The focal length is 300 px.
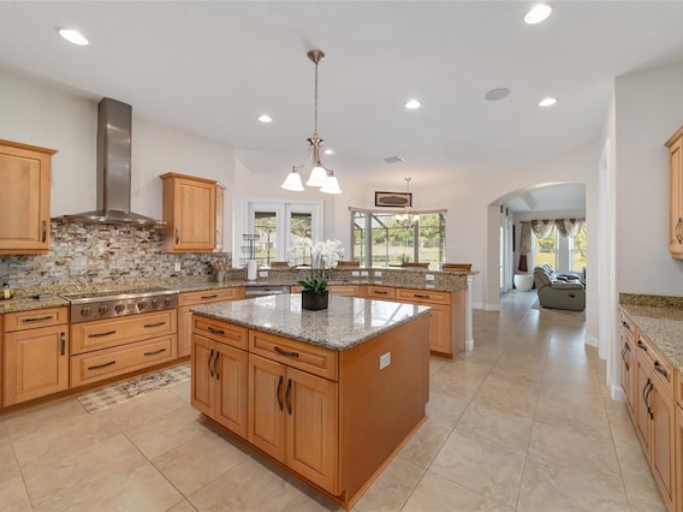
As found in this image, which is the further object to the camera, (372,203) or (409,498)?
(372,203)

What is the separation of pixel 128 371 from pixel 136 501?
184 cm

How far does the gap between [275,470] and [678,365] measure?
7.05 feet

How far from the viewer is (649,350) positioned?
164 cm

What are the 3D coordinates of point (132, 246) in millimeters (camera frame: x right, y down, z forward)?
(-2505, -110, 3808)

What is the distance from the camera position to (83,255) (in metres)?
3.44

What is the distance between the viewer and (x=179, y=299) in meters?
3.58

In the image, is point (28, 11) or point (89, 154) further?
point (89, 154)

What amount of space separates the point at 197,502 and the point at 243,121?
3.70m

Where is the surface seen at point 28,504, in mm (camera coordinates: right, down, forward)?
(-1671, 1331, 1720)

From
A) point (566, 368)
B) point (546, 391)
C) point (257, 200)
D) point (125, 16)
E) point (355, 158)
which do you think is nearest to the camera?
point (125, 16)

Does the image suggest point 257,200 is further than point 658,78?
Yes

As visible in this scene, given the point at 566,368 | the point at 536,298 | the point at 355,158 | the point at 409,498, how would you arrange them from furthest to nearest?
the point at 536,298
the point at 355,158
the point at 566,368
the point at 409,498

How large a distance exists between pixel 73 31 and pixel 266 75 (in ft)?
4.39

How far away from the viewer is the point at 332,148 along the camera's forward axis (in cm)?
477

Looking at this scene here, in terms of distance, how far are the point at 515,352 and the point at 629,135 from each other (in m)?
2.74

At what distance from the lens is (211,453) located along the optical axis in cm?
209

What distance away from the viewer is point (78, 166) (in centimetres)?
340

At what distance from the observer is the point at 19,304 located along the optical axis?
2681 mm

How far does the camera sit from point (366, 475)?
68.4 inches

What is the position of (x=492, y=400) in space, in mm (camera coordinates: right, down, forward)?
(1380, 1317, 2684)

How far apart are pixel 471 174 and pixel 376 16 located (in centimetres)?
514

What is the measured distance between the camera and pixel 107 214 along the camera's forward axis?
10.9 feet
